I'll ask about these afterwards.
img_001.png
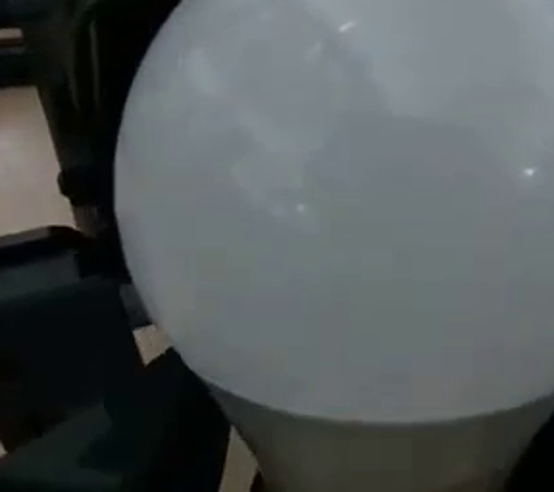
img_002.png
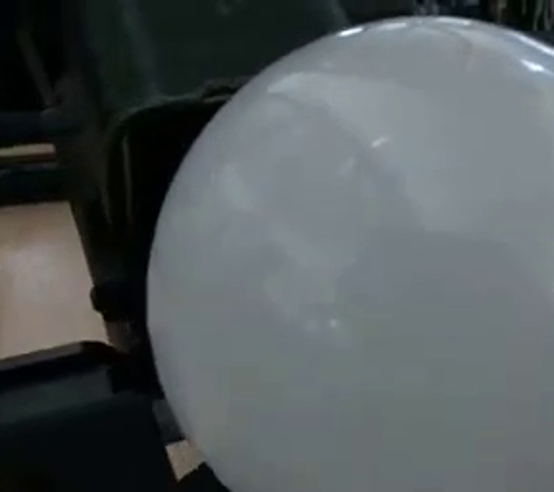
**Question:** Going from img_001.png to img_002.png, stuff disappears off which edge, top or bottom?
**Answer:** bottom

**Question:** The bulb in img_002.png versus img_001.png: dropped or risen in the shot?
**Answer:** dropped

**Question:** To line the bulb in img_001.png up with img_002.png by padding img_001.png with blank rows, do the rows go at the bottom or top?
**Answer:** top

